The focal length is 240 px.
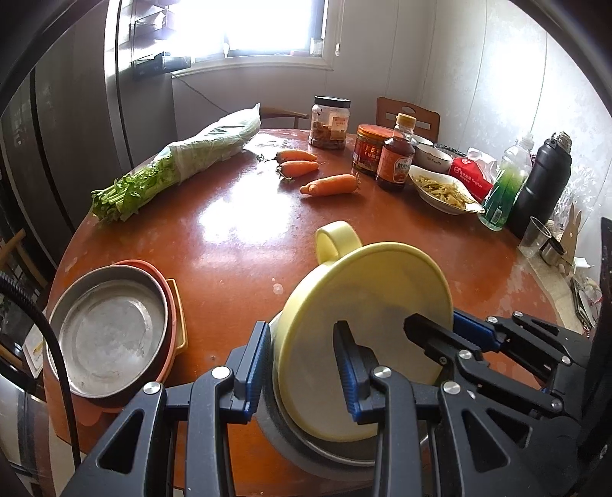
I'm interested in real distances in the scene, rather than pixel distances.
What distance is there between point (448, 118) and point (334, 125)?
3.241 feet

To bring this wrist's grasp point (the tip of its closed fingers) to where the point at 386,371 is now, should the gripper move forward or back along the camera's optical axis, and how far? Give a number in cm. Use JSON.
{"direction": "back", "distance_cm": 5.4}

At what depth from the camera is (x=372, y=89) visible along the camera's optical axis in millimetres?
1073

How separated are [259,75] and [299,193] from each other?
1136 millimetres

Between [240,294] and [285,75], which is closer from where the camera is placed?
[240,294]

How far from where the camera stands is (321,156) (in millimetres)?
505

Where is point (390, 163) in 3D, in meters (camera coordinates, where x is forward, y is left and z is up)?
(0.374, -0.157, 0.187)

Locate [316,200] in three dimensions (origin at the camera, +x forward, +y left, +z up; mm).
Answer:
(361, -20, 107)

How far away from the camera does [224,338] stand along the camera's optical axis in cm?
19.4

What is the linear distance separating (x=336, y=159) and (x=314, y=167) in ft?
0.357

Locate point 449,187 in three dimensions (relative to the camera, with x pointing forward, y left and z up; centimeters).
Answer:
(42.3, -32.2, 17.5)

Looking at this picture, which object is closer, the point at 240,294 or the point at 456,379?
the point at 456,379

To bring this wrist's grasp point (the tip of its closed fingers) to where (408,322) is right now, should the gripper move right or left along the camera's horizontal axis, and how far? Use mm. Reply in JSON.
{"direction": "right", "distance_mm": 64}

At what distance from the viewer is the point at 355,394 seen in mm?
70

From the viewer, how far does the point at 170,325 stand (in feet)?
0.518

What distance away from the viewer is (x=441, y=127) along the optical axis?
1.015 meters

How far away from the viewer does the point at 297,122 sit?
114.2 centimetres

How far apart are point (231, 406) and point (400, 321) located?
10.5 centimetres

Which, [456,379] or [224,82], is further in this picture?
[224,82]

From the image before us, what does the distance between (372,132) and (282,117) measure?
38.83 inches

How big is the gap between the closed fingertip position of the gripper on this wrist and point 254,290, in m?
0.115

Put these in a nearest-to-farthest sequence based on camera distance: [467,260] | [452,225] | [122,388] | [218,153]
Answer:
[122,388] → [467,260] → [452,225] → [218,153]

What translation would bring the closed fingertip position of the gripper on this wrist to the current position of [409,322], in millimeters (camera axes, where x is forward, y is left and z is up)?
(0, -65, 1)

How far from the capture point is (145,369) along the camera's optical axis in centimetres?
12.4

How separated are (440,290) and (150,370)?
19.3 cm

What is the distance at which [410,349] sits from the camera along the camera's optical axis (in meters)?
0.134

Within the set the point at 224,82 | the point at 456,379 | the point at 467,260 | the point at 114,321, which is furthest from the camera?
the point at 224,82
